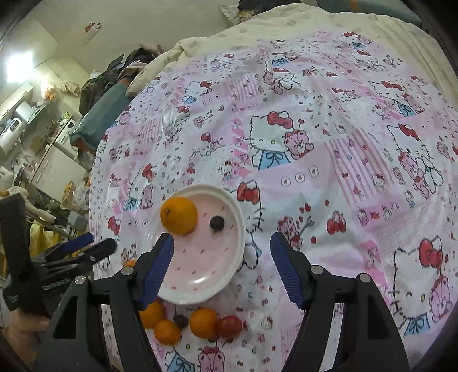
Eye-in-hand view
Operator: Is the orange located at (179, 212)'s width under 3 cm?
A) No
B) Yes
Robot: A) No
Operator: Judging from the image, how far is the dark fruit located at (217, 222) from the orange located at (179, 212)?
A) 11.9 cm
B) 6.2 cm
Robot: B) 6.2 cm
